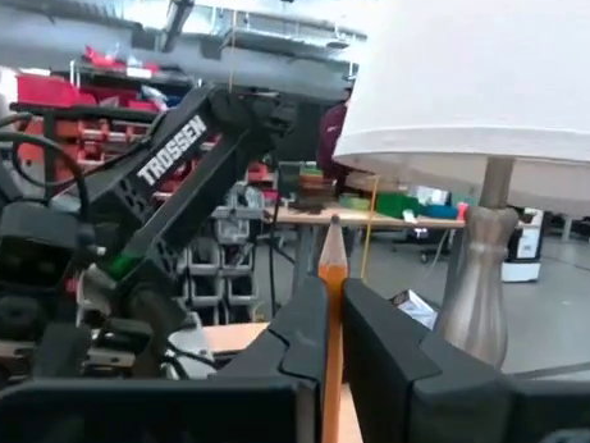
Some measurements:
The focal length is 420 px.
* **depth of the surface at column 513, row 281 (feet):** 13
